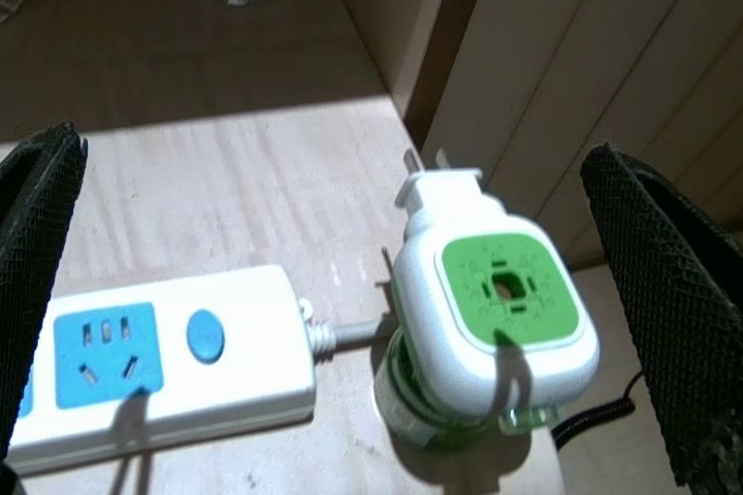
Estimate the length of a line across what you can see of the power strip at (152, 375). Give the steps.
Real span: about 5.8 cm
Edges: (136, 286), (166, 445)
Span in pixels = sqrt((166 - 136)^2 + (445 - 286)^2) = 162 px
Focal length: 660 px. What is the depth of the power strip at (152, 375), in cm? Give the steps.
Distance from the camera = focal length * real span / span in pixels = 660 * 5.8 / 162 = 23.6 cm
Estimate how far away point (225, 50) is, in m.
0.376
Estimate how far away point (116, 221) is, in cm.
30.2
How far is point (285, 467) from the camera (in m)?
0.242
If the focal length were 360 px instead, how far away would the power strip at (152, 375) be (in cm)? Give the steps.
Distance from the camera = focal length * real span / span in pixels = 360 * 5.8 / 162 = 12.9 cm
